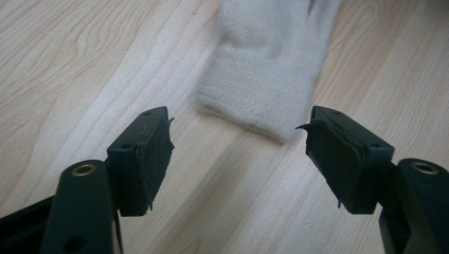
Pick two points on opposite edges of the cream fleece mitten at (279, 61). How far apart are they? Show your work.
True span ≈ 8.2 cm
Opposite edges: (219, 44), (318, 73)
Apparent span = sqrt((318 - 219)^2 + (73 - 44)^2) = 103 px
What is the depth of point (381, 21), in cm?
21.1
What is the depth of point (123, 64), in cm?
17.0
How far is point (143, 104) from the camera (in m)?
0.162
